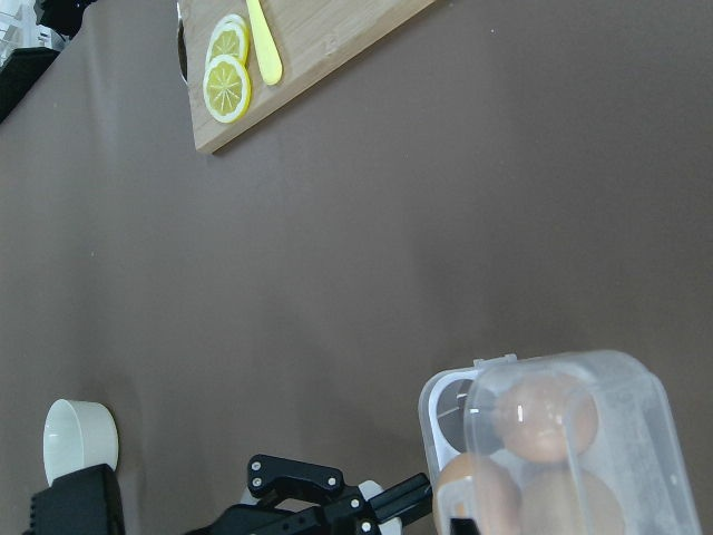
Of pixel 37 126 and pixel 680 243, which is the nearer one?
pixel 680 243

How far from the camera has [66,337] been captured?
72.5cm

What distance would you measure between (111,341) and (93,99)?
0.334 m

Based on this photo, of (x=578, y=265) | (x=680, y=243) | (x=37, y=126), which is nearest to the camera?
(x=680, y=243)

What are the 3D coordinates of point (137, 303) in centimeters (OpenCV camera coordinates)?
(-25.5, 4.4, 59.7)

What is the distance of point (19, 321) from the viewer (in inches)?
33.50

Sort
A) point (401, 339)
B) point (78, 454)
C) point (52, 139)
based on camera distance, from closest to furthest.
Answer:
point (401, 339) → point (78, 454) → point (52, 139)

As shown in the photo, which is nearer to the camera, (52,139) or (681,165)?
(681,165)

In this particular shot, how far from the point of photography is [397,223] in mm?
361

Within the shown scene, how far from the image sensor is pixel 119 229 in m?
0.635

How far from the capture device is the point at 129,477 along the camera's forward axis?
1.927 feet

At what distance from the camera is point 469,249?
0.323 m

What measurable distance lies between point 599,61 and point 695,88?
0.165ft

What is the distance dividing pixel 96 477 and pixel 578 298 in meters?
0.259

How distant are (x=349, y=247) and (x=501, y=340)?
13.6 centimetres

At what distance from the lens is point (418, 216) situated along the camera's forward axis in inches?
13.76

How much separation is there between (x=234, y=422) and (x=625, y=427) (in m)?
0.339

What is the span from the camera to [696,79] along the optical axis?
0.249 m

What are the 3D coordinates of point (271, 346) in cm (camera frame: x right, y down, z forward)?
(-7.4, 6.9, 44.1)

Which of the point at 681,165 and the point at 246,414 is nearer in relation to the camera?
the point at 681,165

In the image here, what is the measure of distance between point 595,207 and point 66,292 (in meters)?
0.710

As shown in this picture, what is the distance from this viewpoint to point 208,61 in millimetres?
477

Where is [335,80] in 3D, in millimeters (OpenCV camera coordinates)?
(-17, -146, 407)
